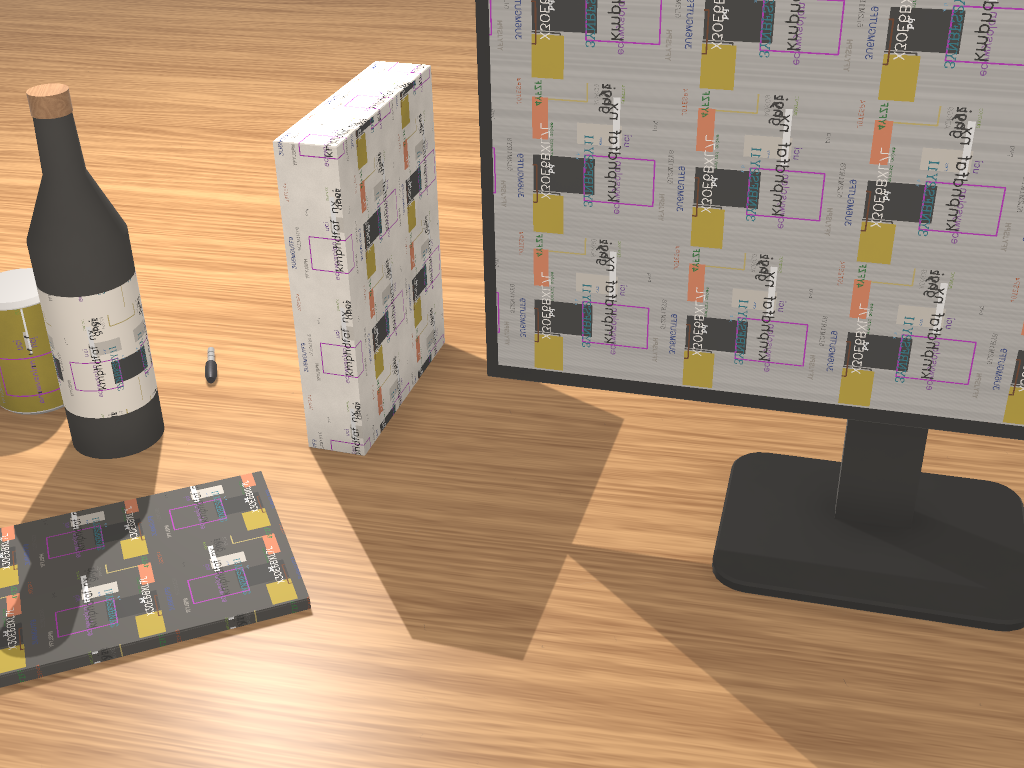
what is distance of the surface at (143,547) to the camera
Round it. Answer in a sentence.
Its depth is about 95 centimetres.
Which is at a greater distance from the camera, the surface at (855,291) or the box @ (362,251)? Answer in a sentence.
The box @ (362,251) lies farther out.
Tell me how far it is between the can @ (25,348) and the bottle @ (89,294). Round it. Tell me briefly.
About 14 centimetres, straight-line.
Camera distance of the monitor @ (780,261)? Round it. Answer in a sentence.
The depth is 86 centimetres.
Could you tell me how far apart the box @ (362,251) and the monitor @ (780,261) really are? Round it. Tell me briefly.
Estimated: 33 centimetres.
closer to camera: the surface at (473,229) or the bottle @ (89,294)? Answer in a sentence.
The bottle @ (89,294) is nearer.
